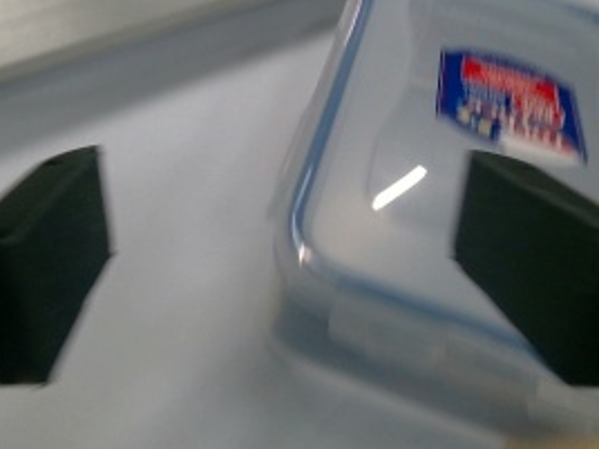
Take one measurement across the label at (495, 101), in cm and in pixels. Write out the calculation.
Actual span ≈ 5.2 cm
Opposite edges: (438, 85), (580, 125)
Apparent span = √((580 − 438)² + (125 − 85)²) = 148 px
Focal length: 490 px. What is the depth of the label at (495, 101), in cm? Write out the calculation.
Distance = focal length × actual span / apparent span = 490 × 5.2 / 148 = 17.2 cm
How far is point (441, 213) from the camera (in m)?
0.141
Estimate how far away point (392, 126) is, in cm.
16.0
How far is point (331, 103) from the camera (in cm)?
16.4
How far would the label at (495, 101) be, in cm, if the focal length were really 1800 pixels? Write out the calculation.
Distance = focal length × actual span / apparent span = 1800 × 5.2 / 148 = 63.2 cm
